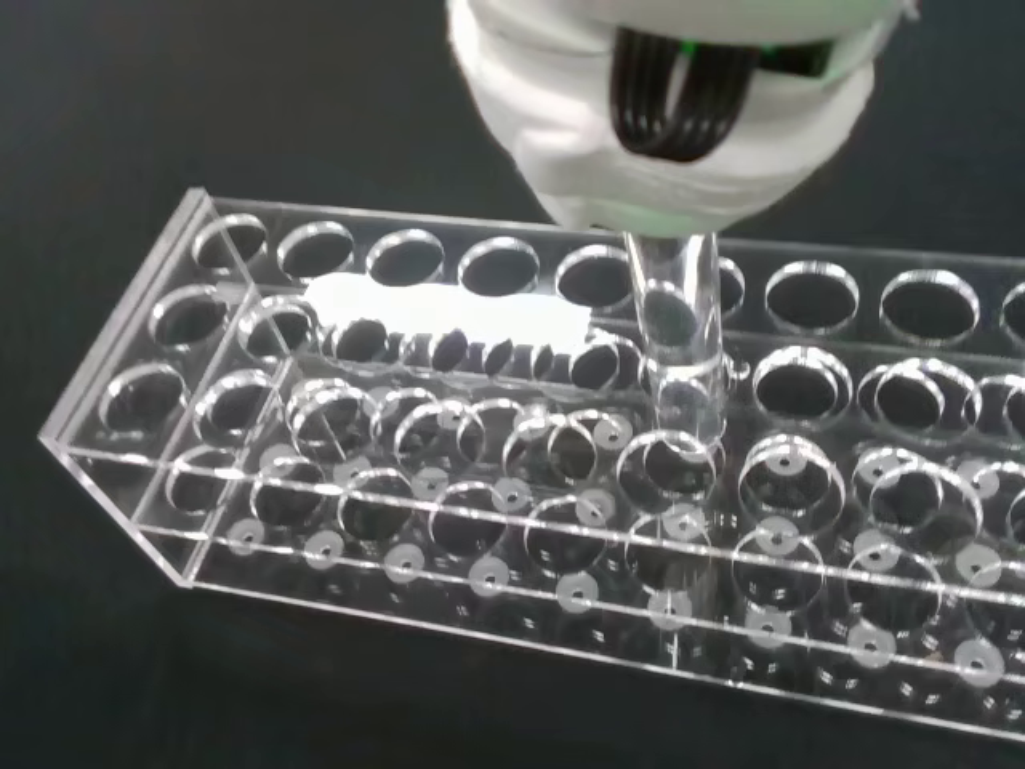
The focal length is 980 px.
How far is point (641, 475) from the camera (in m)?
0.227
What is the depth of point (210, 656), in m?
0.257
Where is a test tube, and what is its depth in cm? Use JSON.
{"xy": [675, 273], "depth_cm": 17.3}
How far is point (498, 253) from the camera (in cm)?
23.6
